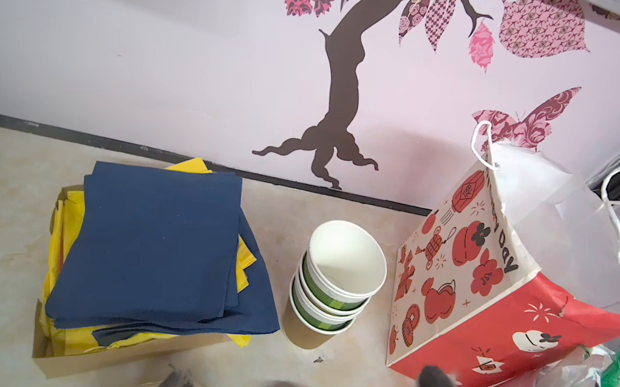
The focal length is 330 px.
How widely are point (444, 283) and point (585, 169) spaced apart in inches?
21.88

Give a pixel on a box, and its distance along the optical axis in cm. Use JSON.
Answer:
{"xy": [121, 354], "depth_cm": 33.9}

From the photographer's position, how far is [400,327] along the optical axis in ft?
1.50

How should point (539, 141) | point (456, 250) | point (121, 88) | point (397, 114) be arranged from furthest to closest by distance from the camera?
point (539, 141) > point (397, 114) > point (121, 88) > point (456, 250)

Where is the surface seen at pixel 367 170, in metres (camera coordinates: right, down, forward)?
(0.118, -0.043, 0.679)

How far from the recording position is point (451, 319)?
1.191 feet

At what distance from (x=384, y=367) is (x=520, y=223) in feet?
0.92

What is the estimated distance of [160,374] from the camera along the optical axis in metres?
0.37

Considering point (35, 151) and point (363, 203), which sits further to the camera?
point (363, 203)

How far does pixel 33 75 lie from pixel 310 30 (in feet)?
1.42

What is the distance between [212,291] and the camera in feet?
1.27

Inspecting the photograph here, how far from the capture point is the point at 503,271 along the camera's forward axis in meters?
0.32

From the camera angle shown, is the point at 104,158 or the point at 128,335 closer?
the point at 128,335

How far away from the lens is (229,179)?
48.1cm

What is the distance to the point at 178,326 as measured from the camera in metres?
0.34

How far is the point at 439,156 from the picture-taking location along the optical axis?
67.2 cm

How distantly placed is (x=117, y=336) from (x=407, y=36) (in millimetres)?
524

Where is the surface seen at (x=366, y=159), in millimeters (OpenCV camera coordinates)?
(112, -63, 661)
